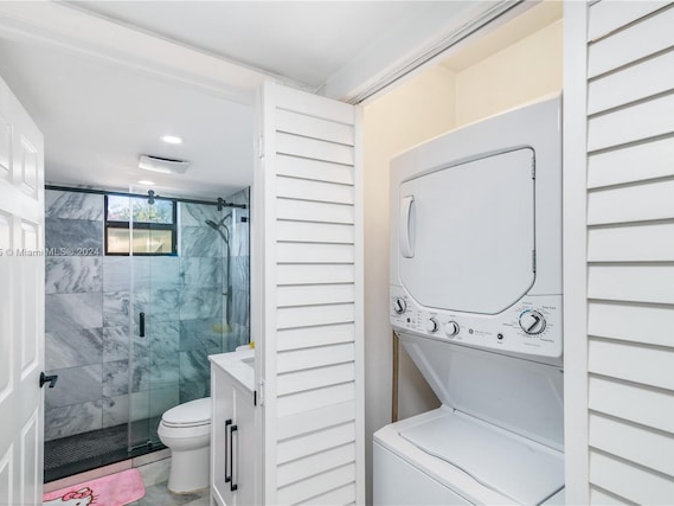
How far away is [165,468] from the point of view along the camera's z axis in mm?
2566

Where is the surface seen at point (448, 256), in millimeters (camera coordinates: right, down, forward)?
(390, 12, 1201)

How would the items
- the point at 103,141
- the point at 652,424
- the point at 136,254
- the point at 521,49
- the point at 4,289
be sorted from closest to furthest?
the point at 652,424
the point at 4,289
the point at 521,49
the point at 103,141
the point at 136,254

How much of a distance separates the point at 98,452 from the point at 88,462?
6.3 inches

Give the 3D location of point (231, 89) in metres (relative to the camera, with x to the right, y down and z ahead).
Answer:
(-0.40, -0.62, 1.28)

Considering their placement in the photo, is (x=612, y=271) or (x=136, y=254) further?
(x=136, y=254)

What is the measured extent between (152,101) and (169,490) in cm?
247

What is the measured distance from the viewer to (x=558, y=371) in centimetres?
97

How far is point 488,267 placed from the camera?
3.55 feet

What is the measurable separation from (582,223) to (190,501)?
2.68 m

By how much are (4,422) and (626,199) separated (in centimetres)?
186

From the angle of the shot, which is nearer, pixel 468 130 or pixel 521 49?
pixel 468 130

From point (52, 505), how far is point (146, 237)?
6.33ft

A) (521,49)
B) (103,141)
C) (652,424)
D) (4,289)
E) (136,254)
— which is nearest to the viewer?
(652,424)

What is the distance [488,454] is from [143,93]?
6.67 feet

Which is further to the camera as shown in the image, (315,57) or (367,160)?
(367,160)

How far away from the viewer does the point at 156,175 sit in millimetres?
2861

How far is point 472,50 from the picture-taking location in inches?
67.1

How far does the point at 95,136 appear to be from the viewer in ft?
6.64

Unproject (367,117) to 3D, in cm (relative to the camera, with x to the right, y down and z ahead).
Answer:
(15, -65, 163)

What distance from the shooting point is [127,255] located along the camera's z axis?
3.17 metres

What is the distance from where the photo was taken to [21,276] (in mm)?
1276

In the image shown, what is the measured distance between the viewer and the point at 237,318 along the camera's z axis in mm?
3220
